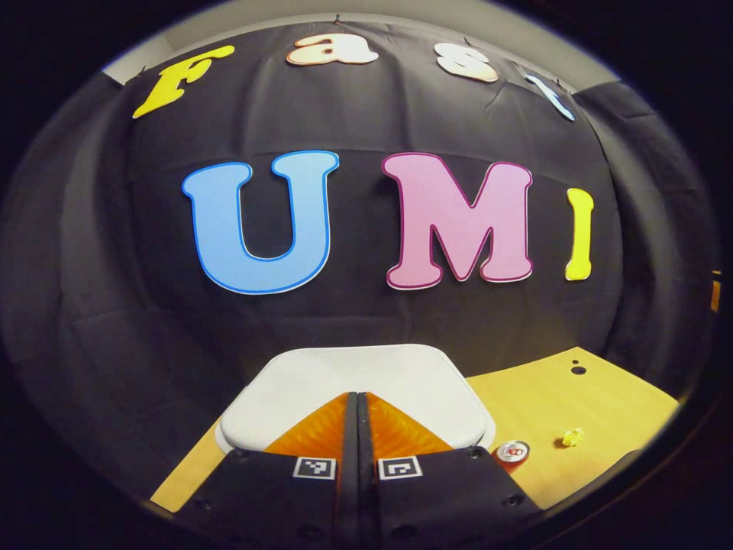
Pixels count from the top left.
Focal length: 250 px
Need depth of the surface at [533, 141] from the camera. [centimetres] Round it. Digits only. 42
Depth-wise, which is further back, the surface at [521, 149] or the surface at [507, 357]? surface at [507, 357]
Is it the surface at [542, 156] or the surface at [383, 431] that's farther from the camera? surface at [542, 156]
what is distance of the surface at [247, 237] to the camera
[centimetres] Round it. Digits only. 43
